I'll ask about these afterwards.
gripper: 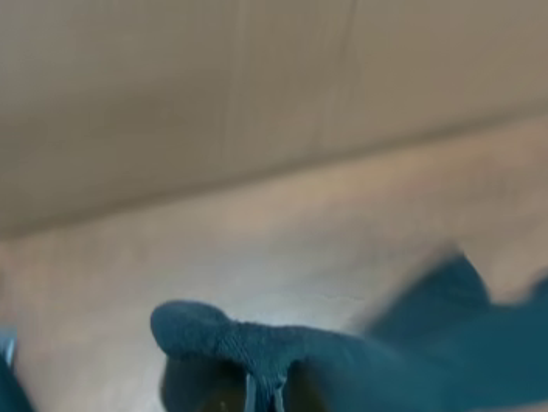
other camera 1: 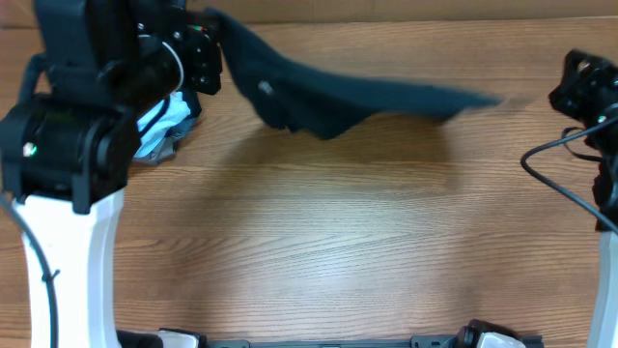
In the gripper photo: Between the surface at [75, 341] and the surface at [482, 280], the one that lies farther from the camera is the surface at [482, 280].
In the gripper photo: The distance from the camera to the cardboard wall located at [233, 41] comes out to 50.7 cm.
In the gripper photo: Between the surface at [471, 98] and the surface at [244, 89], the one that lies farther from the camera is the surface at [471, 98].
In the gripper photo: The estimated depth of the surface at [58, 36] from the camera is 42.5 cm.
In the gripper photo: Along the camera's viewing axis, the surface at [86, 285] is 60.3 cm out.
